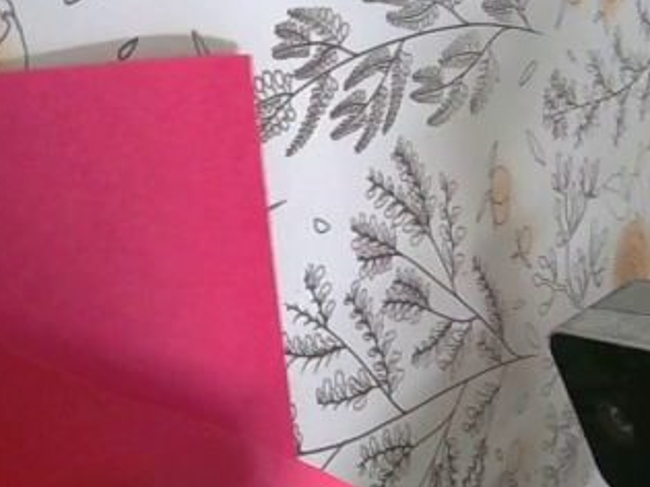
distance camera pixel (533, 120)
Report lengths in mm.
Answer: Estimated at 203 mm.
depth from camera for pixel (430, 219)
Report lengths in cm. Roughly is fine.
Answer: 17 cm or so.
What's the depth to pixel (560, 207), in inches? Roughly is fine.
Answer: Pixel (560, 207) sits about 9 in away.
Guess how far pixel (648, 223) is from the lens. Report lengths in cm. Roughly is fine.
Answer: 29 cm or so.
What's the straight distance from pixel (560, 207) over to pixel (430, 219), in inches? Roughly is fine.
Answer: Just about 3 in.
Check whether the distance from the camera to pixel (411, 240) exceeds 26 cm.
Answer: No
